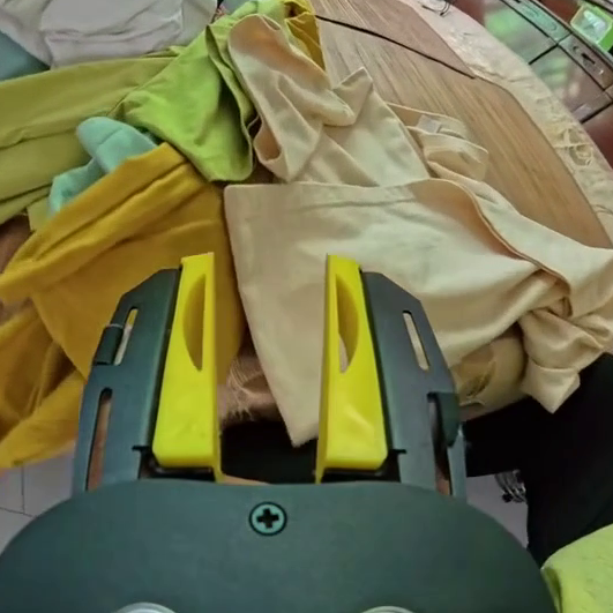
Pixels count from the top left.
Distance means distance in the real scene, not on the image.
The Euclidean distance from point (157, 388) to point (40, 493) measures 44.6 inches.
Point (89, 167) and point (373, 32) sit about 40.9 inches from each other.
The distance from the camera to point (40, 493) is 27.3 inches.
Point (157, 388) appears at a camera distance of 2.9 inches.
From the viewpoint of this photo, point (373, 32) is 31.5 inches away.
